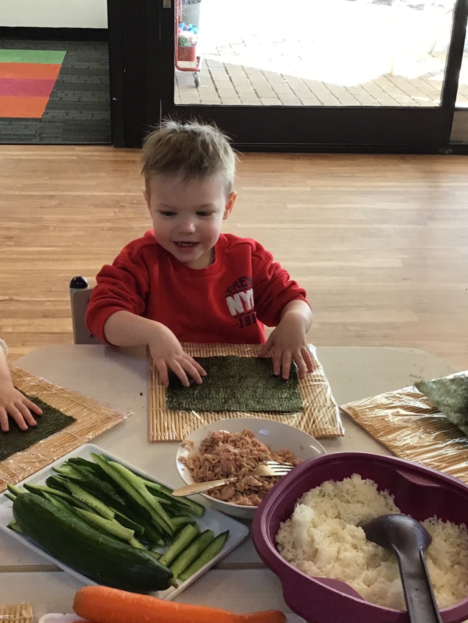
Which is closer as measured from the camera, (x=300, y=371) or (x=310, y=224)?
(x=300, y=371)

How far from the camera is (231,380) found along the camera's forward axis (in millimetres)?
1092

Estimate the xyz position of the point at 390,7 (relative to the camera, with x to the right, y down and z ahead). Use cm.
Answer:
(92, -178, 400)

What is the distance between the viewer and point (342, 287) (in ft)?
9.16

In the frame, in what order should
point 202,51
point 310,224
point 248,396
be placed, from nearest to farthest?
point 248,396 → point 310,224 → point 202,51

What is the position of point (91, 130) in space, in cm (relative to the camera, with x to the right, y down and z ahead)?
(-91, -115, 436)

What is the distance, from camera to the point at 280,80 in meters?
4.19

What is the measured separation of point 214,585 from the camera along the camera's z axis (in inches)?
28.9

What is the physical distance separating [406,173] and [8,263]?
7.62 ft

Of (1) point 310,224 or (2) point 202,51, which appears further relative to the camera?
(2) point 202,51

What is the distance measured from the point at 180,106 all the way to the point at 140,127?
27cm

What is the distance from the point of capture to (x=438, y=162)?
3765 millimetres

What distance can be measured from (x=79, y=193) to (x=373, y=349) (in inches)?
104

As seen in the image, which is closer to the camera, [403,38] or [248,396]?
[248,396]

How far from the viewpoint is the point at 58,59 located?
5.81m

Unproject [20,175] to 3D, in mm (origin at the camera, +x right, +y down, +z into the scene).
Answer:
(-1156, -739, 3713)

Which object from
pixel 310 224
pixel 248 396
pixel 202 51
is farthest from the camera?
pixel 202 51

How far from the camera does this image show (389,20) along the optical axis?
4.05 meters

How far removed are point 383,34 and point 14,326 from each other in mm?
2917

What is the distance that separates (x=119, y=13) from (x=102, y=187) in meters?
0.98

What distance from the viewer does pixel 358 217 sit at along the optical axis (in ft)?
11.2

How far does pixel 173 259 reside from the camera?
54.9 inches

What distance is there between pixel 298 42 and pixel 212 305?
10.4ft
